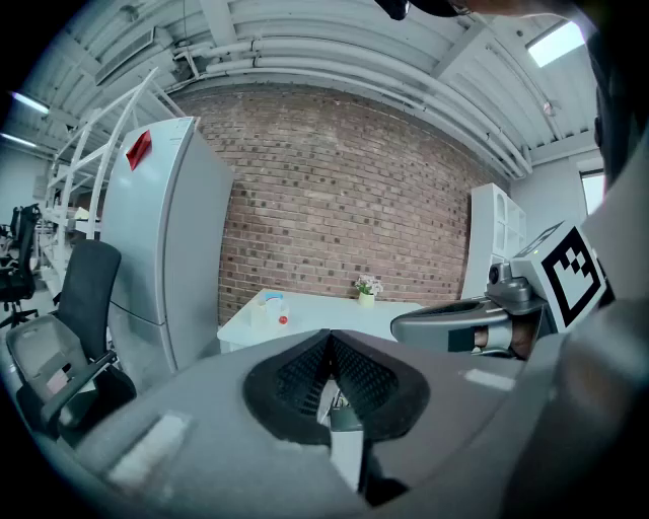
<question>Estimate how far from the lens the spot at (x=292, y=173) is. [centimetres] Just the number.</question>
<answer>97.2</answer>
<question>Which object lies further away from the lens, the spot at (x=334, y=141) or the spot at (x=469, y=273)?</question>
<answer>spot at (x=469, y=273)</answer>
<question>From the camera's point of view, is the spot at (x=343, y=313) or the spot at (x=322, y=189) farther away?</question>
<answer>spot at (x=322, y=189)</answer>
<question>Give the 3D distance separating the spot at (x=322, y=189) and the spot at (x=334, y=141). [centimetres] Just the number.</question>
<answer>40.6</answer>
